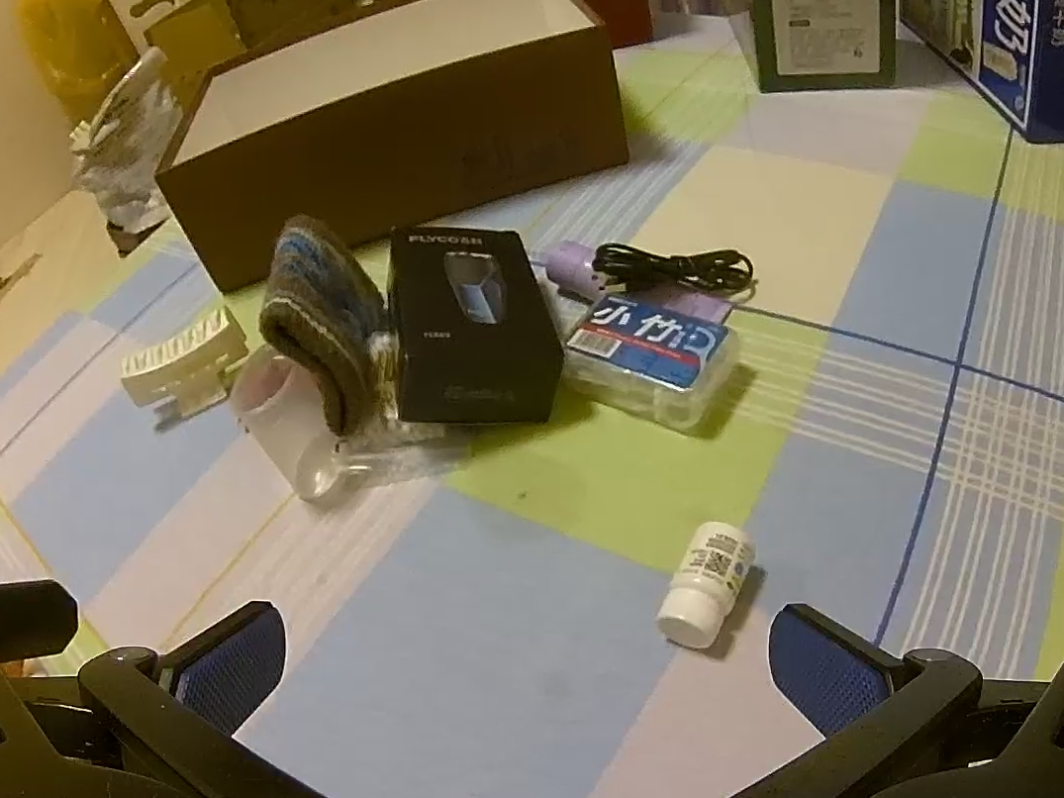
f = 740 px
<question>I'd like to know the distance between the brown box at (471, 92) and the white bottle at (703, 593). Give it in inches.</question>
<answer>Roughly 14.7 inches in a straight line.</answer>
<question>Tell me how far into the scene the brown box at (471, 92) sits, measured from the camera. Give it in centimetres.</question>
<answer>About 47.8 centimetres.</answer>
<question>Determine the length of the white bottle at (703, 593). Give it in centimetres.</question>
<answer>5.3 centimetres end to end.</answer>
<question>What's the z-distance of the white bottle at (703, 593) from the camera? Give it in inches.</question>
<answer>Estimated at 11.1 inches.</answer>
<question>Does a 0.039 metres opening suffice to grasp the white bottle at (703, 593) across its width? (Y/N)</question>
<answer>Y</answer>
